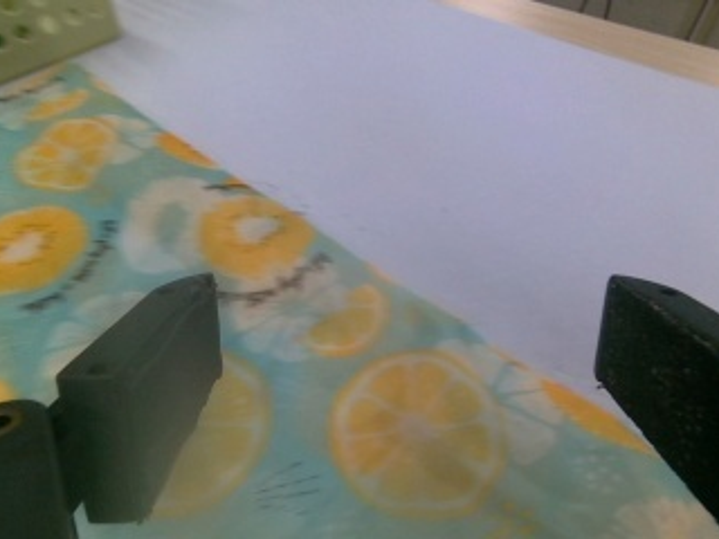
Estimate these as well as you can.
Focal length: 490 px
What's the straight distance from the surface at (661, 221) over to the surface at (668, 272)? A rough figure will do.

That's roughly 29 millimeters.

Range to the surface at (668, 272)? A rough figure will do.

Looks like 182 millimeters.

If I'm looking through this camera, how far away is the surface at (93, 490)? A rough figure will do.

66 millimeters or so.

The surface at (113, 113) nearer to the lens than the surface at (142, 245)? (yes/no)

no

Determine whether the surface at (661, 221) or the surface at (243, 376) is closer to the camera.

The closer one is the surface at (243, 376).

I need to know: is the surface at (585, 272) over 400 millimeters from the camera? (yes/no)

no

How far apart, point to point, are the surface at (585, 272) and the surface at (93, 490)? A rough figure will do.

About 171 millimeters, straight-line.

